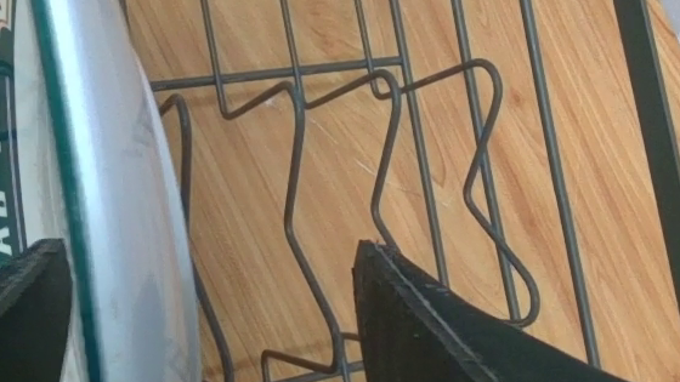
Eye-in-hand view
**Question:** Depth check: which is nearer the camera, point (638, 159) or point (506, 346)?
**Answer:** point (506, 346)

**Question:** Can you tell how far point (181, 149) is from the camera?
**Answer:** 286 mm

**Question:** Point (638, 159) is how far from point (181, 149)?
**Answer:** 212 mm

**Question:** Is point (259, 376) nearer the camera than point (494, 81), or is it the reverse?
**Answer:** point (259, 376)

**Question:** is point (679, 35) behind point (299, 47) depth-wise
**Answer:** yes

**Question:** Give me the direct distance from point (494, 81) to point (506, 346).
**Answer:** 262 mm

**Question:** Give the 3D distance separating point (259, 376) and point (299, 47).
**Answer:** 128 mm

